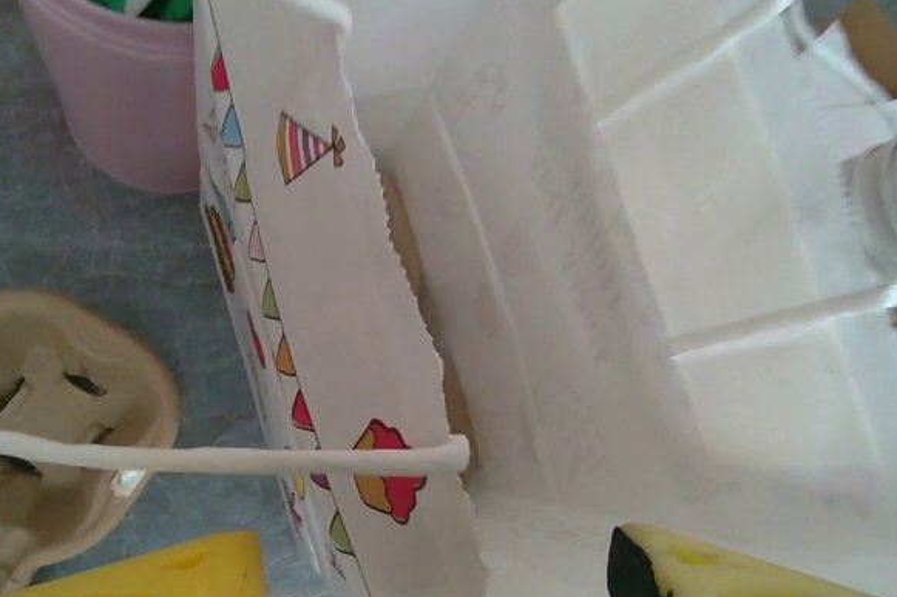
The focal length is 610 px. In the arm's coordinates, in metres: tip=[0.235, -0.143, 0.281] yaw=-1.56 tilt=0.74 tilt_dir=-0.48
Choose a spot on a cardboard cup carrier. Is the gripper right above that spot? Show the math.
Cardboard cup carrier: at (47, 409)
Where the gripper would land: (247, 480)
Offset right in the image ~ -0.098 m
Offset up in the image ~ 0.036 m
Image right, in the arm's axes = (cos(yaw), sin(yaw)) = (cos(-1.56), sin(-1.56)) = (0.011, -1.000)
Image up, in the arm's axes = (-sin(yaw), cos(yaw)) = (1.000, 0.011)
Move = offset right * image right + offset up * image up = -0.098 * (0.011, -1.000) + 0.036 * (1.000, 0.011) = (0.035, 0.098) m
New position = tip + move = (0.235, -0.143) + (0.035, 0.098) = (0.270, -0.045) m
Distance to move = sqrt(0.035**2 + 0.098**2) = 0.104 m
Lined up (within 0.02 m)? 0.104 >= 0.02, so no
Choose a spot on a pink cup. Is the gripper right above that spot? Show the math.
Pink cup: at (124, 108)
Where the gripper would land: (247, 480)
Offset right in the image ~ -0.068 m
Offset up in the image ~ 0.162 m
Image right, in the arm's axes = (cos(yaw), sin(yaw)) = (cos(-1.56), sin(-1.56)) = (0.011, -1.000)
Image up, in the arm's axes = (-sin(yaw), cos(yaw)) = (1.000, 0.011)
Move = offset right * image right + offset up * image up = -0.068 * (0.011, -1.000) + 0.162 * (1.000, 0.011) = (0.161, 0.070) m
New position = tip + move = (0.235, -0.143) + (0.161, 0.070) = (0.396, -0.073) m
Distance to move = sqrt(0.161**2 + 0.070**2) = 0.176 m
Lined up (within 0.02 m)? 0.176 >= 0.02, so no
